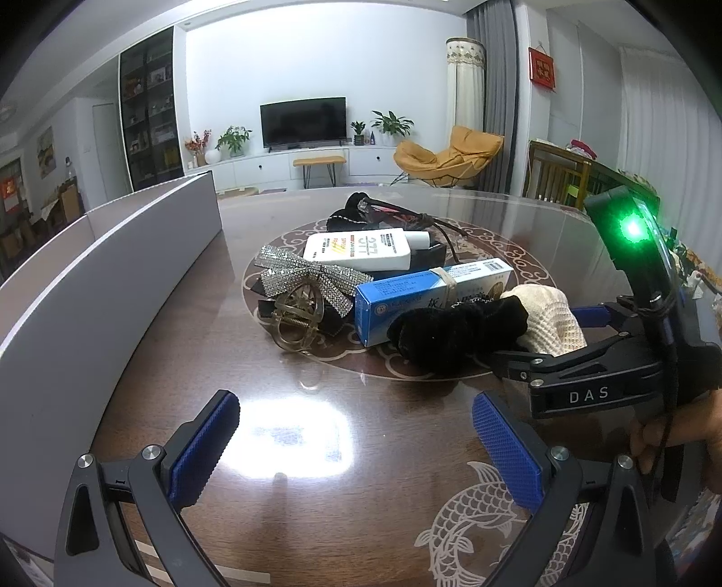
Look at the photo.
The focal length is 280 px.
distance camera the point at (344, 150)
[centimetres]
about 246.5 cm
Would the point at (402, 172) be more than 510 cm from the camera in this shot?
no
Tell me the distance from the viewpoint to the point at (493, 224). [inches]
about 15.1 in
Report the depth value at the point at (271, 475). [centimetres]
about 12.4 cm
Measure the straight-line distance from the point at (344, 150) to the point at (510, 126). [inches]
about 66.7 in
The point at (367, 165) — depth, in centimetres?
about 256.3 cm
